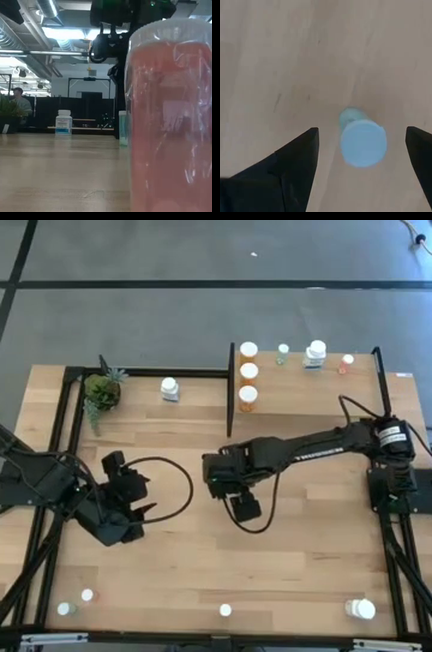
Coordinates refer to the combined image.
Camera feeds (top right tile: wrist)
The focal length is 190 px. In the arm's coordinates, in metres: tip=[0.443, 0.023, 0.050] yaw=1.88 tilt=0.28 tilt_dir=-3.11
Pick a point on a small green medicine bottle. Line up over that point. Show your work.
Small green medicine bottle: at (362, 141)
Where the gripper would land: (366, 137)
Offset right in the image: about -0.004 m
Offset up in the image: about 0.000 m
Image right, in the arm's axes = (cos(yaw), sin(yaw)) = (cos(1.88), sin(1.88)) = (-0.304, 0.953)
Image up, in the arm's axes = (-sin(yaw), cos(yaw)) = (-0.953, -0.304)
Move = offset right * image right + offset up * image up = -0.004 * (-0.304, 0.953) + 0.000 * (-0.953, -0.304) = (0.001, -0.004) m
Target = tip + move = (0.443, 0.023) + (0.001, -0.004) = (0.444, 0.019) m
Length of the move = sqrt(0.001^2 + (-0.004)^2) = 0.004 m
Lined up before moving (within 0.02 m)? 0.004 < 0.02, so yes
